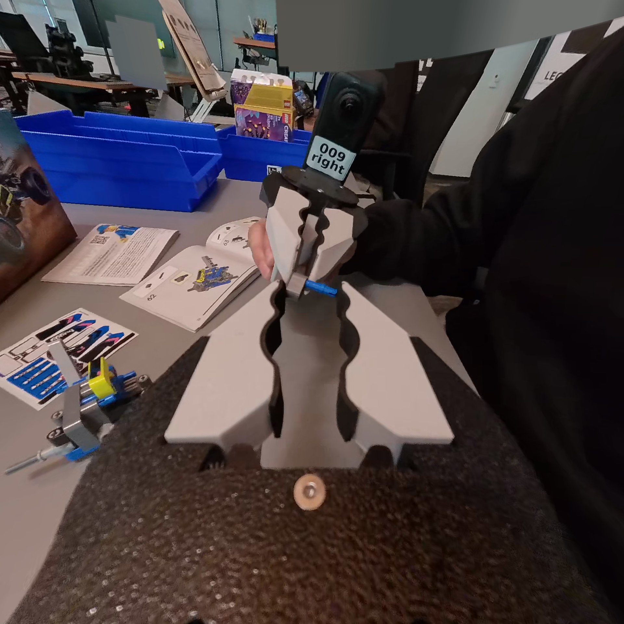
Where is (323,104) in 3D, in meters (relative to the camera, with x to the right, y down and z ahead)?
(0.009, -0.164, 0.207)

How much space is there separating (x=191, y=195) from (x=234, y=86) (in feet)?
1.13

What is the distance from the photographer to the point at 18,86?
9.830 feet

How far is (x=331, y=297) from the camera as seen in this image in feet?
1.04

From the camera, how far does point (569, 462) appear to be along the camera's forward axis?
0.596ft

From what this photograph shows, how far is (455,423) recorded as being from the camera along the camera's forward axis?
67 millimetres

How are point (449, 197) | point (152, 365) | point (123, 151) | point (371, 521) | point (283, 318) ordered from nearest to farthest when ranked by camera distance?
point (371, 521) < point (152, 365) < point (283, 318) < point (449, 197) < point (123, 151)

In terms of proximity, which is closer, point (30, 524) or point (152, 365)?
point (30, 524)

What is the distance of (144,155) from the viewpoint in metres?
0.39

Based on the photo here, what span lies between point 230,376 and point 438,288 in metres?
0.36

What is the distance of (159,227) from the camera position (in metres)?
0.41

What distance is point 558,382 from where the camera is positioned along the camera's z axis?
19.8cm

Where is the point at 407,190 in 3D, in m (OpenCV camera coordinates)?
(0.398, -0.506, 1.089)

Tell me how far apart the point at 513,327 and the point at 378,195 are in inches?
39.07

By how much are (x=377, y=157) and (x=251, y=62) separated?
2.27 meters

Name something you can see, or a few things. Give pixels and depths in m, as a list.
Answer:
- set box [20, 219]: 0.278 m
- grey connector [296, 286]: 0.141 m
- sticker sheet [38, 375]: 0.209 m
- blue pin [320, 290]: 0.143 m
- small yellow-blue-grey sub-build [91, 405]: 0.153 m

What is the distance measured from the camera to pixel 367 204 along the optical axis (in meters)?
0.57
